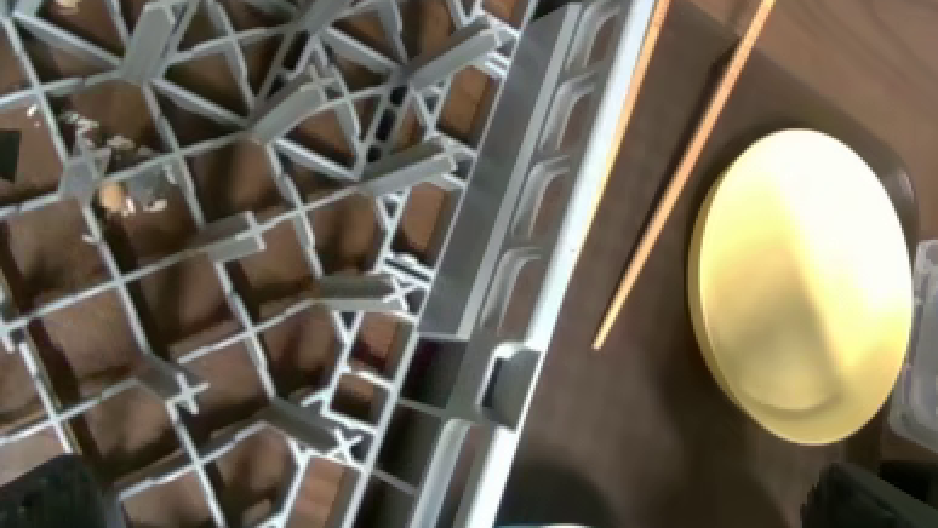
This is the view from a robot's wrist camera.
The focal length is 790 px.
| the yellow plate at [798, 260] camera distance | 0.485 m. |
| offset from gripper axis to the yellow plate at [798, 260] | Right by 0.211 m / down by 0.163 m. |
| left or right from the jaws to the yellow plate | Right. |
